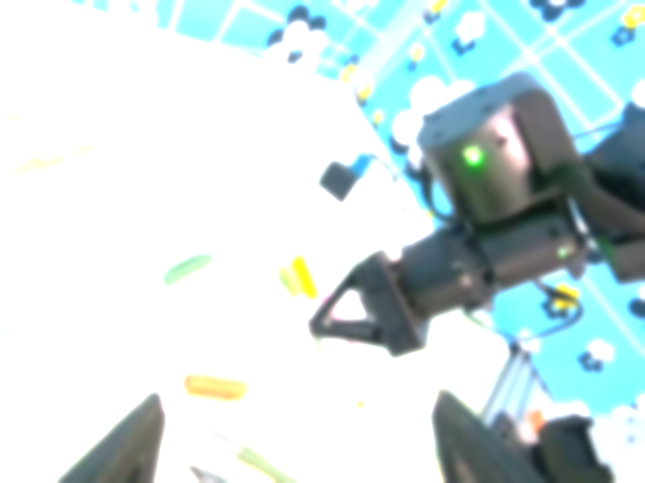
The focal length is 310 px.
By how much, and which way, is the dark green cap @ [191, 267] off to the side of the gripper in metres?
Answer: left by 0.102
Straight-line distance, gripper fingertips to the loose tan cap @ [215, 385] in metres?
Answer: 0.207
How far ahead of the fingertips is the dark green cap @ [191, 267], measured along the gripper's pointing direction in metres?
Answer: 0.202
